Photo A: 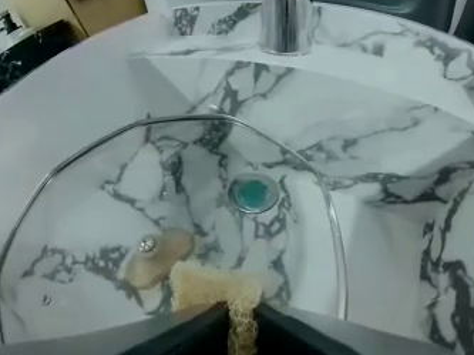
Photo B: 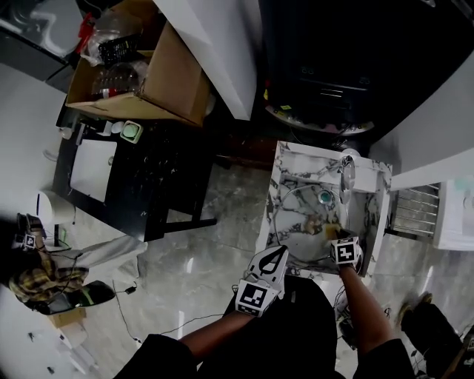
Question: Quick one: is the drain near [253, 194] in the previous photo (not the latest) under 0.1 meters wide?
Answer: Yes.

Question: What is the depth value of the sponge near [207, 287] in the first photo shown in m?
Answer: 0.107 meters.

